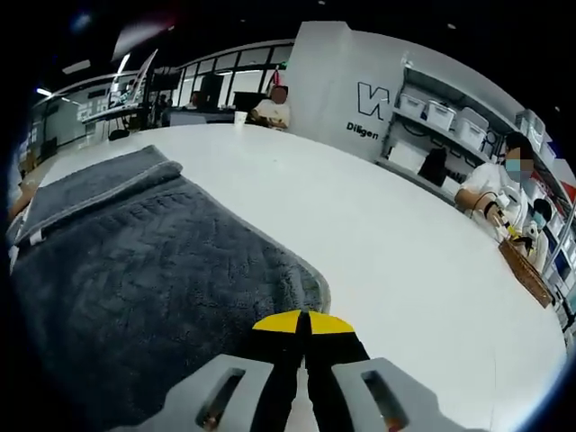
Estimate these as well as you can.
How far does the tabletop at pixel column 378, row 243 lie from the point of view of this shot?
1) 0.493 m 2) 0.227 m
2) 0.227 m
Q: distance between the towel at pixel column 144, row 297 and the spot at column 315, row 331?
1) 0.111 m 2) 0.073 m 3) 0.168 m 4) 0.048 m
1) 0.111 m
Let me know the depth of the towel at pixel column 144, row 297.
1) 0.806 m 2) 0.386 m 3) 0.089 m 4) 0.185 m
3) 0.089 m
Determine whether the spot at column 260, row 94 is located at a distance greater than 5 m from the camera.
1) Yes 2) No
2) No
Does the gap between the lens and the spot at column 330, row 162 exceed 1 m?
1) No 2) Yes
1) No
